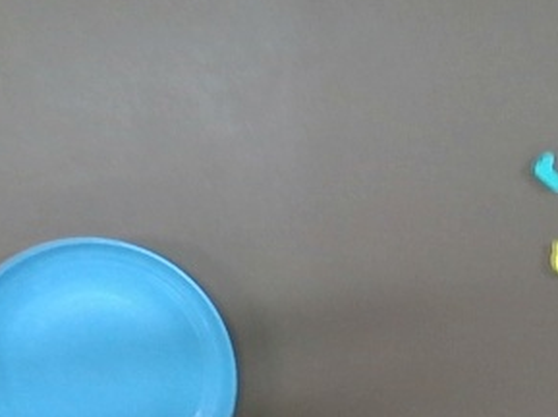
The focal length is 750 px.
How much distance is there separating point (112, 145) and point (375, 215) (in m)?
0.188

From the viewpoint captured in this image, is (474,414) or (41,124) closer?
(41,124)

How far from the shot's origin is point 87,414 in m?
0.510

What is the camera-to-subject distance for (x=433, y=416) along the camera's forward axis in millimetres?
544

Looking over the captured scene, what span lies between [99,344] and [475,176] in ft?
0.945

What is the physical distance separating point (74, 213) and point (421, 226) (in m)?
0.242

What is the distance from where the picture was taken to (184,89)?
0.518m

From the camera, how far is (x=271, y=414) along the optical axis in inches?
20.87

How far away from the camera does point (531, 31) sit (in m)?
0.546

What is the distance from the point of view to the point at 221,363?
1.668 feet

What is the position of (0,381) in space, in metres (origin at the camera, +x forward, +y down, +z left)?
(0.501, 0.121, 0.196)

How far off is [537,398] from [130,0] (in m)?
0.402

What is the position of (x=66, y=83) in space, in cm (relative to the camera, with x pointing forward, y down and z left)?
(50.9, -8.3, 14.4)

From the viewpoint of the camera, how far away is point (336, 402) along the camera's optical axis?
535 mm

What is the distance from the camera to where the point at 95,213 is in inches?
20.18

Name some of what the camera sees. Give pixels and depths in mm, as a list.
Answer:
- blue plate [95,375]: 510 mm
